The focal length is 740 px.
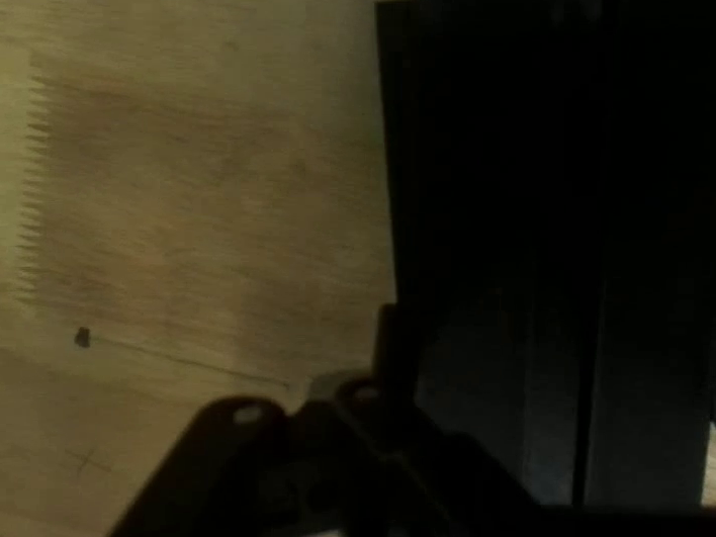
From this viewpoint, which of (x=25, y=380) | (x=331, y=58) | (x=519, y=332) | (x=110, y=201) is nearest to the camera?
(x=519, y=332)

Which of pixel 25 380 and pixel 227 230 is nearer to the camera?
pixel 227 230

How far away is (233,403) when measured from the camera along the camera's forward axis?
0.117 metres

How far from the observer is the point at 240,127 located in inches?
7.82

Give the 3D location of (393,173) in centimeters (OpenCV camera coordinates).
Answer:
(0.9, -2.5, 19.2)

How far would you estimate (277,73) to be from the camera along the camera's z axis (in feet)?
0.633

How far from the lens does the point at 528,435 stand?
0.498 ft

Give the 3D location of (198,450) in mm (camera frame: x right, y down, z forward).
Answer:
(-22, 25, 107)

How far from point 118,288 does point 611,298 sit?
5.54 inches

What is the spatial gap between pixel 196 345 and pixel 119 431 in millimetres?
39

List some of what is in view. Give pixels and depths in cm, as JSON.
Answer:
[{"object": "black bar", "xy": [580, 178], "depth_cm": 13.4}]

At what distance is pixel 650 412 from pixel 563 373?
19 millimetres

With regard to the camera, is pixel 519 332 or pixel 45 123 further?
pixel 45 123

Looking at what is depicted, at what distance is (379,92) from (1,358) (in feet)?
0.455

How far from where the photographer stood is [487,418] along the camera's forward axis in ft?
0.495

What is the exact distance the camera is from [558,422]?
0.151 m

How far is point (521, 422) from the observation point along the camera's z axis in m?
0.151

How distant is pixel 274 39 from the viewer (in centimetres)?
19.1
